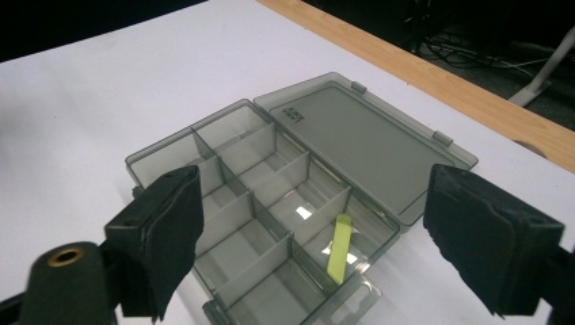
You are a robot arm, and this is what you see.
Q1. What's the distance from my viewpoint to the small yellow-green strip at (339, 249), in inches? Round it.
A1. 9 inches

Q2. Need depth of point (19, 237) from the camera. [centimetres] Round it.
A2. 25 centimetres

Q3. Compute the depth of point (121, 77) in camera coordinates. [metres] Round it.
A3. 0.40 metres

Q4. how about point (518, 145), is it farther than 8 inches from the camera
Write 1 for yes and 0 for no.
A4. 1

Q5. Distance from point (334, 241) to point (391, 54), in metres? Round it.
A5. 0.35 metres

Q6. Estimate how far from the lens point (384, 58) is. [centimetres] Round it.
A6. 45 centimetres

